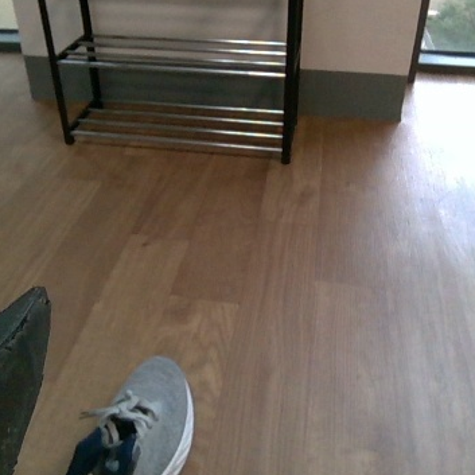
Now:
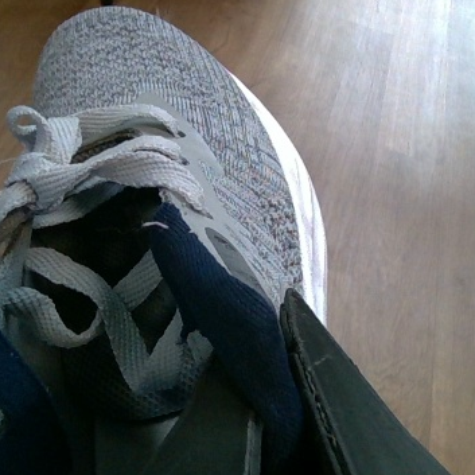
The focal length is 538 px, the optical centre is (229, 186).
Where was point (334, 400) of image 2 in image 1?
on the gripper
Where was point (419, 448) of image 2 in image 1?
on the gripper
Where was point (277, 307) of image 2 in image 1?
on the gripper
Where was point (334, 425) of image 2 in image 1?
on the gripper
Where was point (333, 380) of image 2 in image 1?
on the gripper
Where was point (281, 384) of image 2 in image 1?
on the gripper
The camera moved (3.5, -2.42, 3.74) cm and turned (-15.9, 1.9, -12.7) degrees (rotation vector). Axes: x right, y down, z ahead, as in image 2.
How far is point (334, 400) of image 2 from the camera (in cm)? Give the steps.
In image 1: it moves with the camera, so can't triangulate
Depth by eye ~ 6.8 cm
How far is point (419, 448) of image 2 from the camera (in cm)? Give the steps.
In image 1: it moves with the camera, so can't triangulate
Depth by eye ~ 6.3 cm
